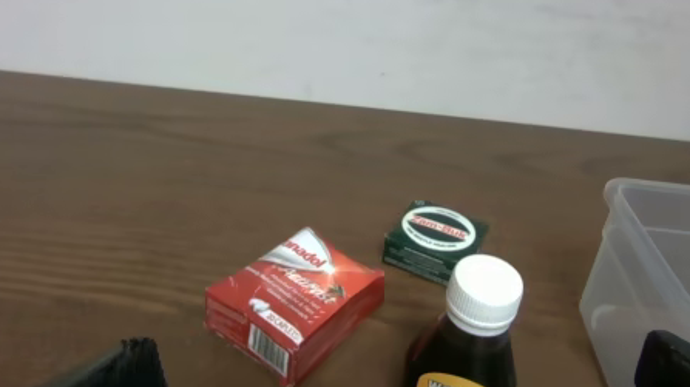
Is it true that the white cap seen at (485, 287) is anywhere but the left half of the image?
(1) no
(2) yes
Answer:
(2) yes
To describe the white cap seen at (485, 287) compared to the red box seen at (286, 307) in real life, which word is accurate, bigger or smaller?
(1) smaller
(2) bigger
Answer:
(1) smaller
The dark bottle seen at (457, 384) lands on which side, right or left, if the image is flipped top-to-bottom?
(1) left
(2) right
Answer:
(2) right
